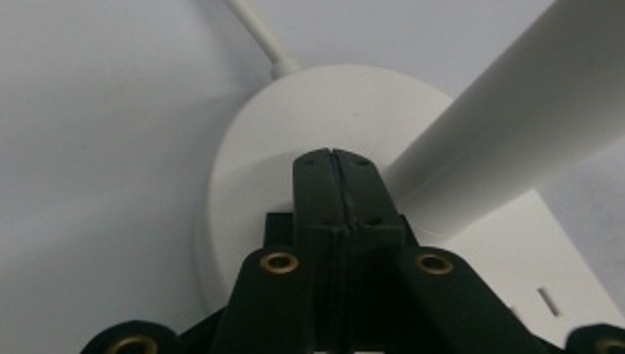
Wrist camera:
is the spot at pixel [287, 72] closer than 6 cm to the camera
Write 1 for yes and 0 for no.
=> 0
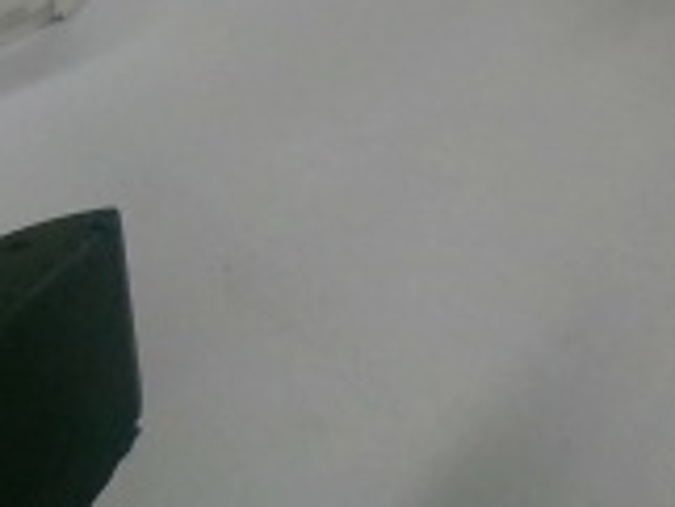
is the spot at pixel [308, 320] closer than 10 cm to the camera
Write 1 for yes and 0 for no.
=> 0
